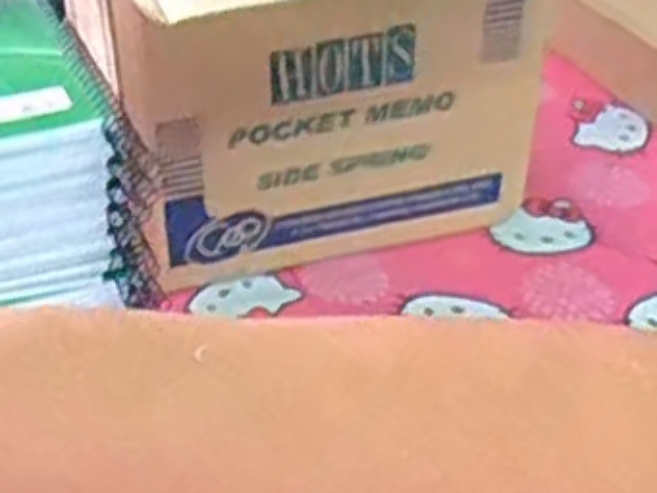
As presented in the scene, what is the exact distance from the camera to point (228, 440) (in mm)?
235

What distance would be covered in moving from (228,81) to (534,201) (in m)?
0.289

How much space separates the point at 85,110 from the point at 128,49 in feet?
0.714

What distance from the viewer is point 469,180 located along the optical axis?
86.2 cm

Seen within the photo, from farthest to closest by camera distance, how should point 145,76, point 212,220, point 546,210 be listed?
point 546,210 > point 212,220 > point 145,76

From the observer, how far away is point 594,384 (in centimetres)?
25.4

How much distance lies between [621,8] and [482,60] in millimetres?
260

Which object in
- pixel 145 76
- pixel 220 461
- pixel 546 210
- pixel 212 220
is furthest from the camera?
pixel 546 210

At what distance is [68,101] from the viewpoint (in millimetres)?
505

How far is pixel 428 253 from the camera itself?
2.850 feet

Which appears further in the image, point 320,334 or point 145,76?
point 145,76

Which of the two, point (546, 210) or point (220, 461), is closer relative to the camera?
point (220, 461)

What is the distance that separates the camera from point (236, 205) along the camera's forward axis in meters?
0.802

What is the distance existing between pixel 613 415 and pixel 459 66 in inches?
21.90

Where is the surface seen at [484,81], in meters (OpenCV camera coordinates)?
(0.107, -0.113, 0.793)

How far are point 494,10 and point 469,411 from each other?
0.555m

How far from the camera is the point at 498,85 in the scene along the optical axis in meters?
0.798

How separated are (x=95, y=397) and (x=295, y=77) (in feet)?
1.785

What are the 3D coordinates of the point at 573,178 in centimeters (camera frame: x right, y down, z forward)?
(19.7, -5.5, 93.0)

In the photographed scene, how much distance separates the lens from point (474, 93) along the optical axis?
79.7 centimetres

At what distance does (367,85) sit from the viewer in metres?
0.779

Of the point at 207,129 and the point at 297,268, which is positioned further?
the point at 297,268

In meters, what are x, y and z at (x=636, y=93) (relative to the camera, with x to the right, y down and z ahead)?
(0.267, -0.132, 1.002)
